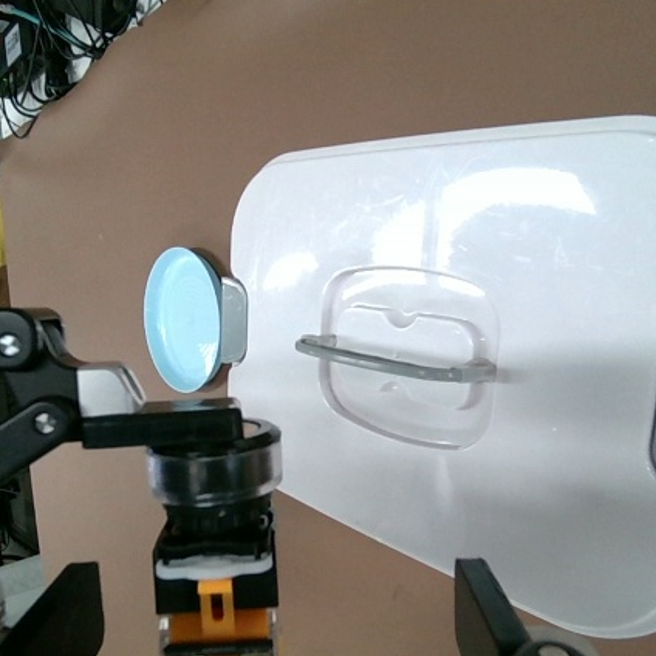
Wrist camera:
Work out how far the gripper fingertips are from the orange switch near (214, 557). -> 18mm
